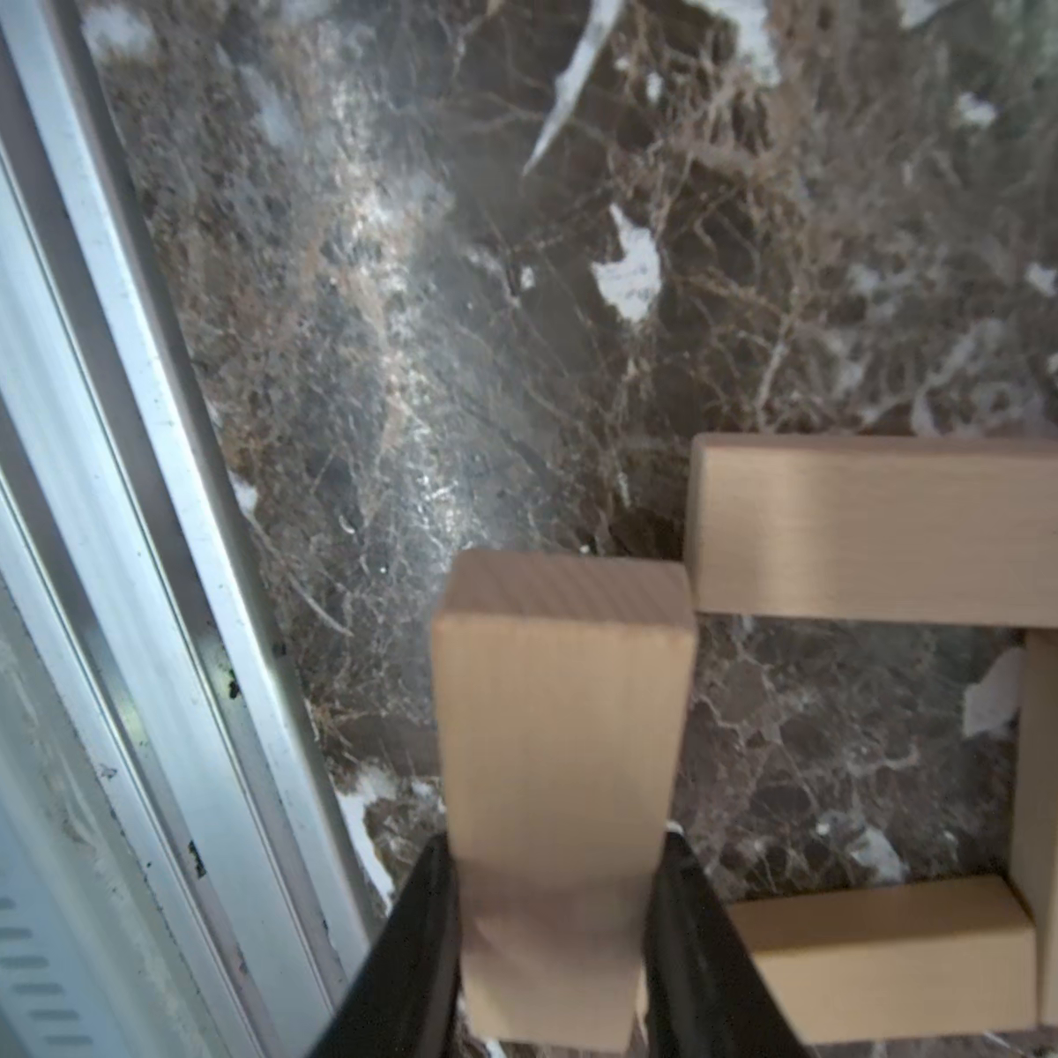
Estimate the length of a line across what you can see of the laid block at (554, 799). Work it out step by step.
Real size ~ 3.1 cm
Edges: (444, 791), (669, 809)
Size in the image = sqrt((669 - 444)**2 + (809 - 791)**2) = 226 px
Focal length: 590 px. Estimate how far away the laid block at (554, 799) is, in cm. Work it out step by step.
Depth = focal length * real size / size in the image = 590 * 3.1 / 226 = 8.1 cm
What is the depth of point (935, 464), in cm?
9.8
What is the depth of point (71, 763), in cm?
15.1
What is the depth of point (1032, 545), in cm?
10.1
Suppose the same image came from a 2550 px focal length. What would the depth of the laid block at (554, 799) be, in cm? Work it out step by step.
Depth = focal length * real size / size in the image = 2550 * 3.1 / 226 = 35.0 cm
